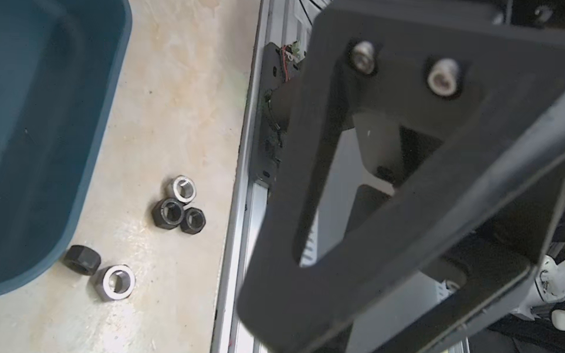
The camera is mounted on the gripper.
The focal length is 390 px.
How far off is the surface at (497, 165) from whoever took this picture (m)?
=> 0.07
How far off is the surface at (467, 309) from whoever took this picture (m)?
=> 0.12
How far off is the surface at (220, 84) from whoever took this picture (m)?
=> 0.45
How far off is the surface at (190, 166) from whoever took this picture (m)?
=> 0.39
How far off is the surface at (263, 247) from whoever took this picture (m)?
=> 0.09
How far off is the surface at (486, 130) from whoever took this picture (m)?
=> 0.07
